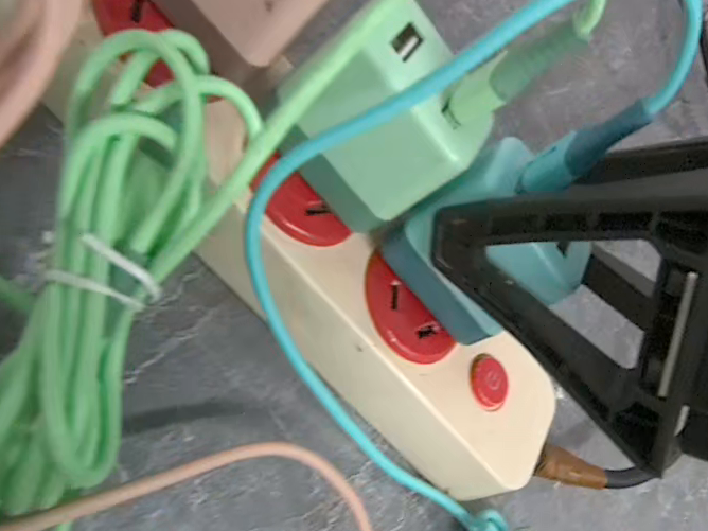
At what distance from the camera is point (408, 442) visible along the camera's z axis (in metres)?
0.22

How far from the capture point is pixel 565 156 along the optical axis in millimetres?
184

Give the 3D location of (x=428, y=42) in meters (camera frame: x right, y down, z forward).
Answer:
(0.019, -0.047, 0.169)

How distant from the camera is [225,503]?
0.637 ft

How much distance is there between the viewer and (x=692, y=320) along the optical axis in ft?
0.43

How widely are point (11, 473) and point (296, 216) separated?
0.273ft

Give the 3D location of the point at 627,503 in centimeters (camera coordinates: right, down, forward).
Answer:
(12.4, 10.1, 29.5)

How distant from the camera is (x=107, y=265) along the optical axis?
0.461ft

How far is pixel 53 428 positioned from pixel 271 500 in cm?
8.1

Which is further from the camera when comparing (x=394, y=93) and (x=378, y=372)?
(x=378, y=372)

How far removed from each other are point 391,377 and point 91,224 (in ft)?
0.30

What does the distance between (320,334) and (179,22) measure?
78 millimetres

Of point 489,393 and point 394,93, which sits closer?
point 394,93

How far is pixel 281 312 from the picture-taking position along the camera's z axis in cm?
20.2

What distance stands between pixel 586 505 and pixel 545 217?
0.564 ft

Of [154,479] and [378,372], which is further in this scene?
[378,372]

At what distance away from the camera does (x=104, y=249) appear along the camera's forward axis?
13.9 centimetres

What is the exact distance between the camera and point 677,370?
0.436 feet

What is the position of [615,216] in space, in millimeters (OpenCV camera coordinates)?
(56, -10, 144)

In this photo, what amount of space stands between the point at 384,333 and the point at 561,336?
0.180 feet

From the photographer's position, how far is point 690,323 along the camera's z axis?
0.13 meters
